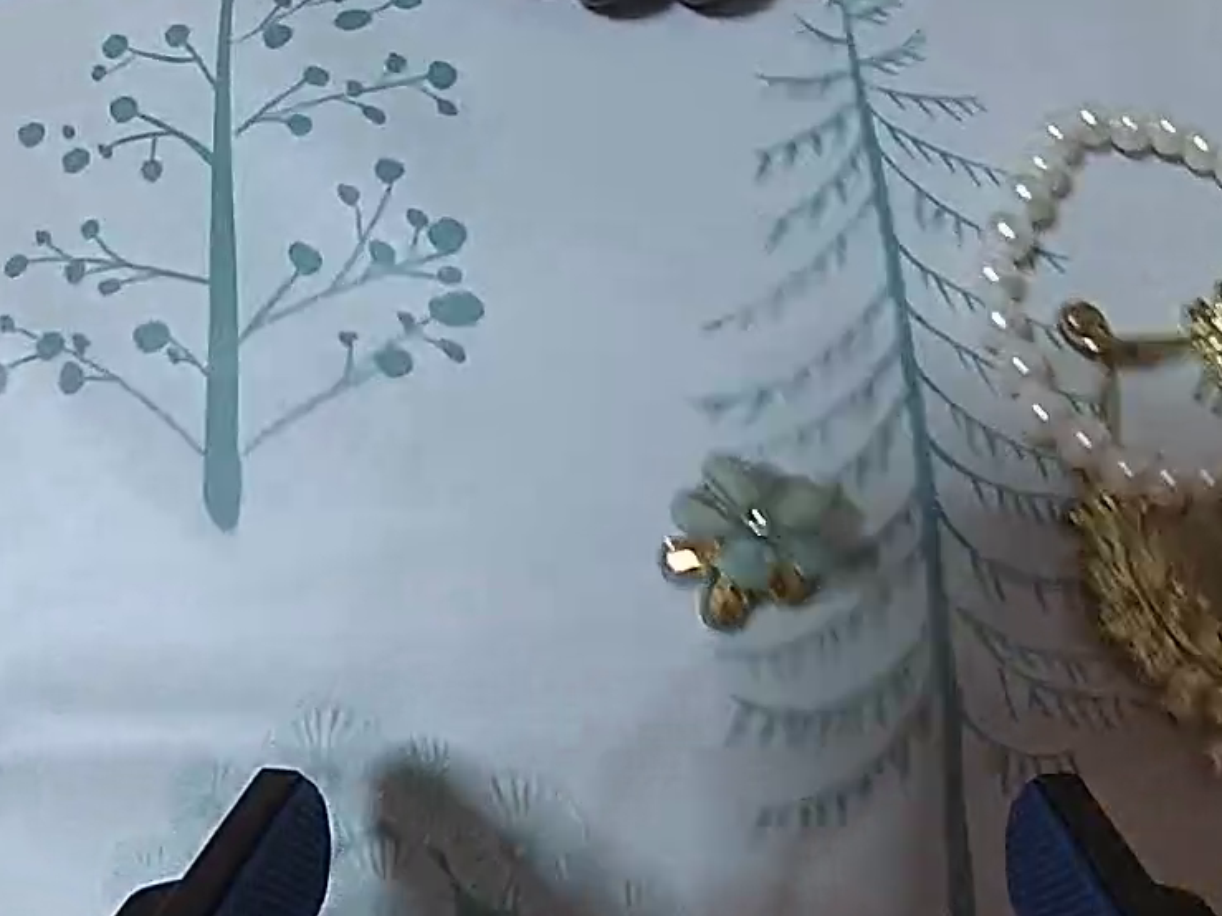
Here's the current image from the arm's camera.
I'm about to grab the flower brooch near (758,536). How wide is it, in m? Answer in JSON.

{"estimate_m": 0.023}

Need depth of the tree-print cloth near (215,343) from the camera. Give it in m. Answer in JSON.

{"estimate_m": 0.139}

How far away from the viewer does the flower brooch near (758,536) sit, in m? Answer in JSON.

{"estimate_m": 0.139}

